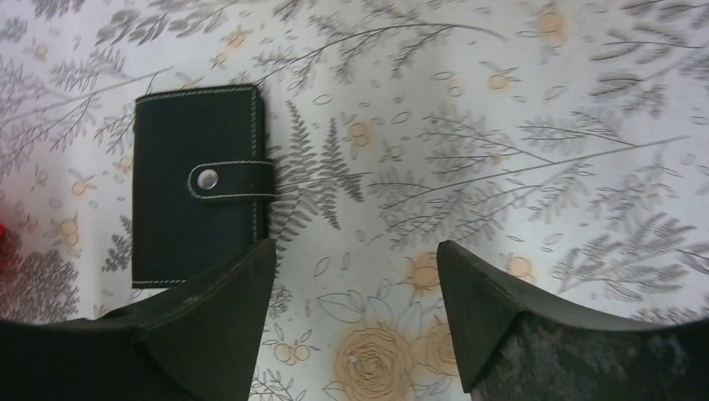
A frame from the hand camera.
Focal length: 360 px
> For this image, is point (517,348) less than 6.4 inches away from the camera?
Yep
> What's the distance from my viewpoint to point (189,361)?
3.0 inches
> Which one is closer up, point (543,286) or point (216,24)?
Point (543,286)
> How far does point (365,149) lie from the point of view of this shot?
7.7 inches
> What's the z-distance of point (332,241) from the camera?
7.6 inches
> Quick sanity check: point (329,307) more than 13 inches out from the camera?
Nope
